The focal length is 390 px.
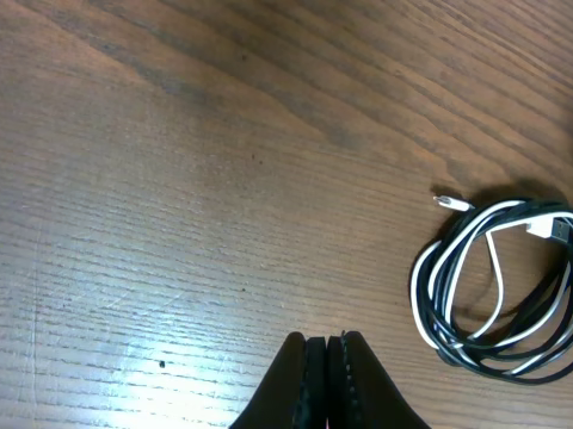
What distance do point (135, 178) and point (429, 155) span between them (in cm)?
16.0

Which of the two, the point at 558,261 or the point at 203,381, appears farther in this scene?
the point at 558,261

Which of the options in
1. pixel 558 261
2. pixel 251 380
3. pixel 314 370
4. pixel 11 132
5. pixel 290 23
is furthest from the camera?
pixel 558 261

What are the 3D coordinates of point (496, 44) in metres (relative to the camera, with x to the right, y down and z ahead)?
(0.128, -0.104, 0.225)

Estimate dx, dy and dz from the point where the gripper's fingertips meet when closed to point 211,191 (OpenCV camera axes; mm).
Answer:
(-44, -45, 102)

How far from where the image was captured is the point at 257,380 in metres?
0.218

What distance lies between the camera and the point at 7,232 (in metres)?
0.179

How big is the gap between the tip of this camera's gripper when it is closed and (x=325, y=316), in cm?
13.1

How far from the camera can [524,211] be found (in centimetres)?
22.3

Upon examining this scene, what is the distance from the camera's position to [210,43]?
0.616 feet

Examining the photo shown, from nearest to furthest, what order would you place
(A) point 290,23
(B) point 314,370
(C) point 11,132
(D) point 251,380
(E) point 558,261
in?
(B) point 314,370
(C) point 11,132
(A) point 290,23
(D) point 251,380
(E) point 558,261

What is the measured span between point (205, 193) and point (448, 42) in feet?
0.533

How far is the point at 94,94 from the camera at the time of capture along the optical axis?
0.589 ft

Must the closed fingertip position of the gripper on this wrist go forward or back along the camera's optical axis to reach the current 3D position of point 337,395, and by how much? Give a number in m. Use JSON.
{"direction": "back", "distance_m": 0.020}

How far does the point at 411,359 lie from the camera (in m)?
0.241

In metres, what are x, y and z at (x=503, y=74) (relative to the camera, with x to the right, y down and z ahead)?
(0.135, -0.088, 0.229)

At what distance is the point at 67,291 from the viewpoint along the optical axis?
18.8 cm

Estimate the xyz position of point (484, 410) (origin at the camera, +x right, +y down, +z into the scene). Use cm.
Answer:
(14.1, 14.1, 26.3)

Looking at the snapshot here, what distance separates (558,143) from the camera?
0.247 m

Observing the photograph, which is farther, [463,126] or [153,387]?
[463,126]

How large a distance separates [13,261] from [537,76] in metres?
0.308

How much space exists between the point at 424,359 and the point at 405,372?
0.015 meters

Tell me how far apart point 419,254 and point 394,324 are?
46 mm

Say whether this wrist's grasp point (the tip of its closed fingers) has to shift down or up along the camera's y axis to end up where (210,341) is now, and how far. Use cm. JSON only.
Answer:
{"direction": "down", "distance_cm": 3.3}

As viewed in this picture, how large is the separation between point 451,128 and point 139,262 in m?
0.189

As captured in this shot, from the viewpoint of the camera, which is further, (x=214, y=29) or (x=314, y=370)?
(x=214, y=29)

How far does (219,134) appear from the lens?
0.637 feet
